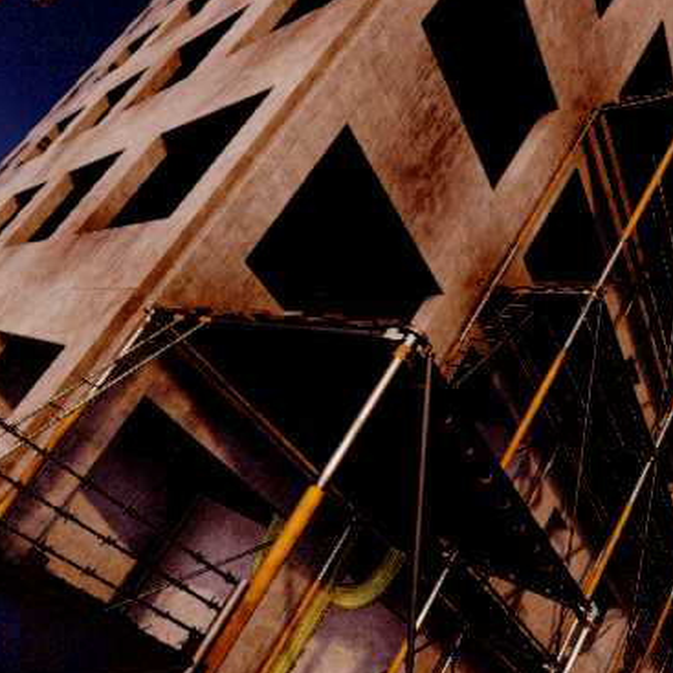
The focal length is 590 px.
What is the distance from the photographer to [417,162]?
327 inches

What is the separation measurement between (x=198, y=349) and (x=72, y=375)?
1.22m

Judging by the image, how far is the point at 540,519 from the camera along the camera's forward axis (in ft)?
39.2

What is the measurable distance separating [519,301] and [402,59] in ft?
12.1

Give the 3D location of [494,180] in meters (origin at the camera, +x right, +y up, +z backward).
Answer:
(3.08, 3.06, -13.16)

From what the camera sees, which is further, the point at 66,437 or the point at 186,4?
the point at 186,4

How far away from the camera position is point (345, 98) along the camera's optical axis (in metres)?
7.31

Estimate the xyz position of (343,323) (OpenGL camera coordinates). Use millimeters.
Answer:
(18, 57, -3642)

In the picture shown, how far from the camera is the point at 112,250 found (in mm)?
6905

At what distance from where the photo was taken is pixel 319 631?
11.0 meters

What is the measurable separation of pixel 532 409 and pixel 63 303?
5798 mm

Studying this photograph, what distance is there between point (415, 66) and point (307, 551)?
6.31m

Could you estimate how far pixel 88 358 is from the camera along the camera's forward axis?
5.35 meters

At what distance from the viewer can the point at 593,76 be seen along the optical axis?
1142cm

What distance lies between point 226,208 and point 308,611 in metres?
5.23

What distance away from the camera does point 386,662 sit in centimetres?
999

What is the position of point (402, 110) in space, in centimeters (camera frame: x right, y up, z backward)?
(74, 275, -803)

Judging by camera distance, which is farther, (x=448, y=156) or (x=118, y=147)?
(x=118, y=147)

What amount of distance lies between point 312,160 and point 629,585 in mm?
14840

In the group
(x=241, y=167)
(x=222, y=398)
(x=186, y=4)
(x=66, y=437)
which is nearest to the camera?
(x=66, y=437)

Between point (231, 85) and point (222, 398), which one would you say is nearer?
point (222, 398)

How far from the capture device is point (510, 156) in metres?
12.5

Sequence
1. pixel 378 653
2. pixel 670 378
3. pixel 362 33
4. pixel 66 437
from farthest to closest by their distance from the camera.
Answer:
pixel 670 378, pixel 378 653, pixel 362 33, pixel 66 437
